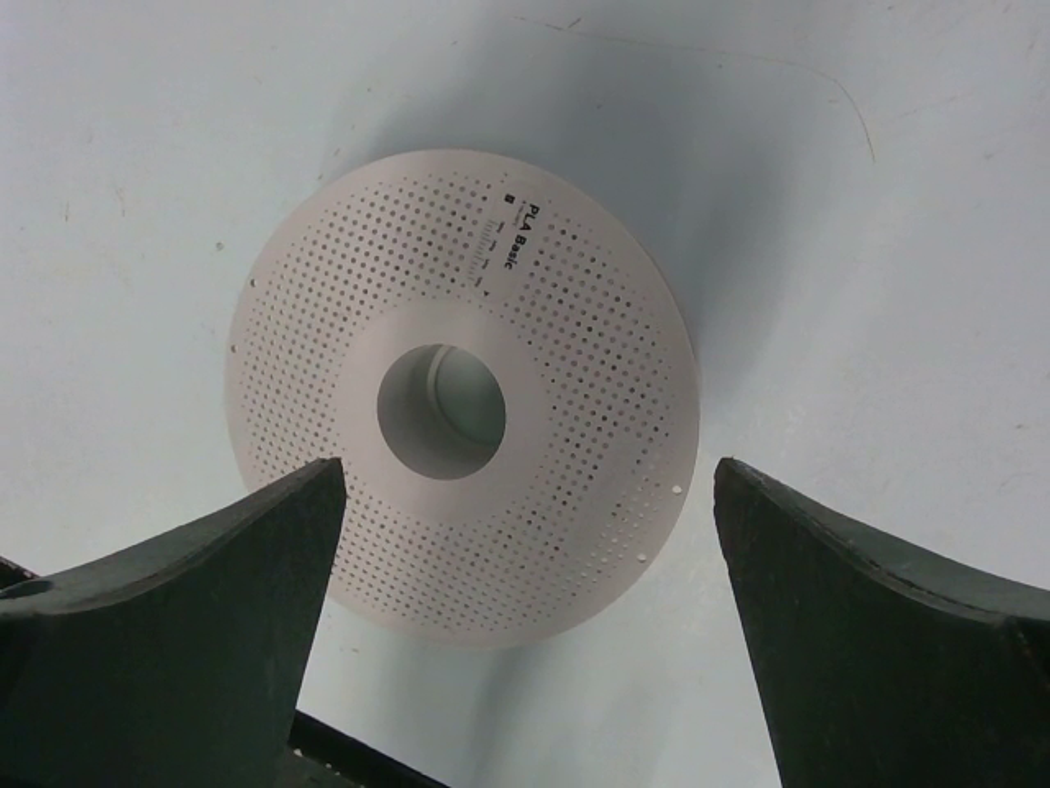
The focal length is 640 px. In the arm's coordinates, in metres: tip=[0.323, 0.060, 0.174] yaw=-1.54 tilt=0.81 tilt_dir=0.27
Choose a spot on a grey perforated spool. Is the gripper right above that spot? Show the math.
Grey perforated spool: at (435, 250)
Going straight down, the gripper lands at: (590, 418)
Gap right in the image ~ -0.058 m
Gap up in the image ~ 0.063 m
Image right, in the arm's axes = (cos(yaw), sin(yaw)) = (cos(-1.54), sin(-1.54)) = (0.031, -1.000)
Image up, in the arm's axes = (-sin(yaw), cos(yaw)) = (1.000, 0.031)
Move = gap right * image right + gap up * image up = -0.058 * (0.031, -1.000) + 0.063 * (1.000, 0.031) = (0.061, 0.060) m
Goal = tip + move = (0.323, 0.060) + (0.061, 0.060) = (0.384, 0.120) m
Distance to move = sqrt(0.061**2 + 0.060**2) = 0.086 m
Lined up (within 0.02 m)? 0.086 >= 0.02, so no
